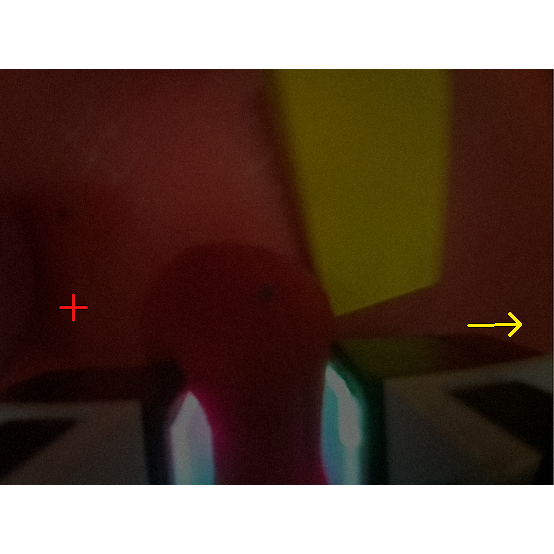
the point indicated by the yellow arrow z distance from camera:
8.3 cm
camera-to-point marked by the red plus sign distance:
7.7 cm
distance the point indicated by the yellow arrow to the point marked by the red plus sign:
13.4 cm
